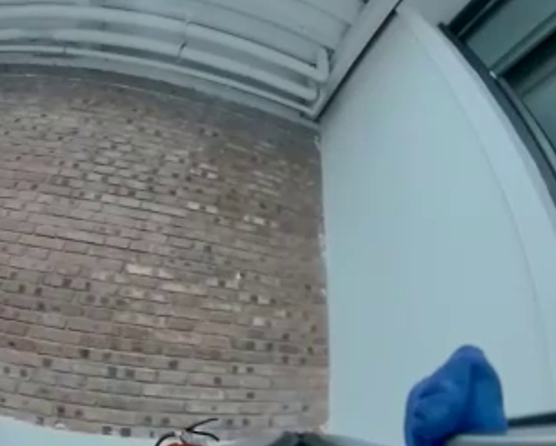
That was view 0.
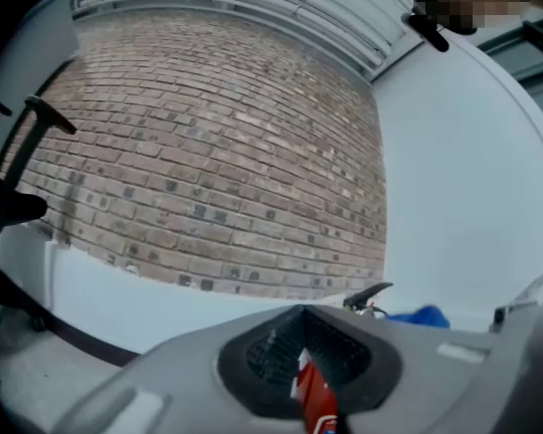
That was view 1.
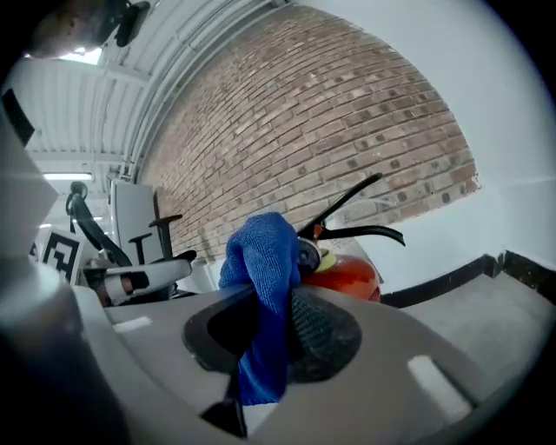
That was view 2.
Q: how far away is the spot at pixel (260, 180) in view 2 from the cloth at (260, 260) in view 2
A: about 58.1 centimetres
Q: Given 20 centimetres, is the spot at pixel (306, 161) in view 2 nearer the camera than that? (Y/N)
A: N
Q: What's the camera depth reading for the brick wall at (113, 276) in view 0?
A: about 108.1 centimetres
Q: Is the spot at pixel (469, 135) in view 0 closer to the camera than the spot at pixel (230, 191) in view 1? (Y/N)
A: N
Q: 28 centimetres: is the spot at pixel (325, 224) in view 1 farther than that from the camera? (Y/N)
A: Y
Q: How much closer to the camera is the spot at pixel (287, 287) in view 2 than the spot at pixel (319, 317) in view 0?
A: 127.0 centimetres
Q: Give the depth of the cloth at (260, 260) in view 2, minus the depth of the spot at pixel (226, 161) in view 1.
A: -47.7 centimetres
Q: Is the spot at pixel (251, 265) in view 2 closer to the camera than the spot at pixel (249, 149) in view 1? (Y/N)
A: Y
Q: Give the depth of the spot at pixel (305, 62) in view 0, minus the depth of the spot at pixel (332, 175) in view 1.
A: 126.6 centimetres
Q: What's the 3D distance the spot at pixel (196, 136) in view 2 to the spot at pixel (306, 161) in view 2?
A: about 93.7 centimetres
